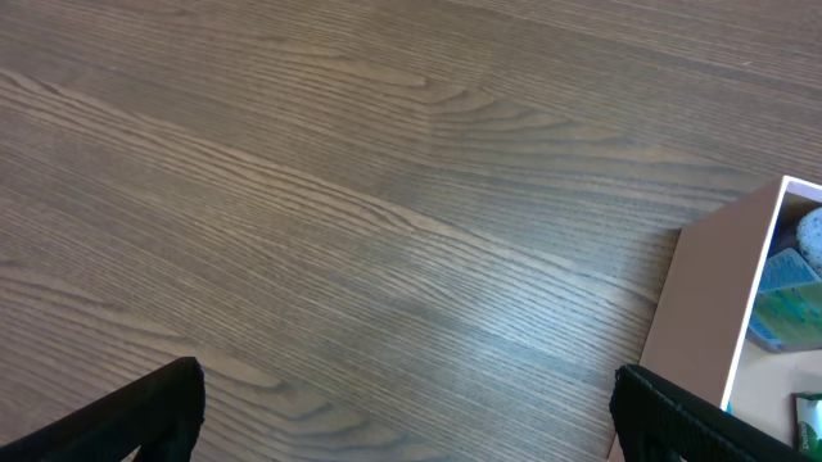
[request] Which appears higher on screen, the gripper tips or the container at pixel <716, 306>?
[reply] The container at pixel <716, 306>.
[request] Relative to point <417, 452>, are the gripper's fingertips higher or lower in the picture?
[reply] Higher.
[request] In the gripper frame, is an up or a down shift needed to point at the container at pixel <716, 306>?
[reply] Down.
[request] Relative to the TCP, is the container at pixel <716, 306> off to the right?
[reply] Yes.
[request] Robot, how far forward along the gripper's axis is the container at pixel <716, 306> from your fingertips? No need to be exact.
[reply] 123 mm.
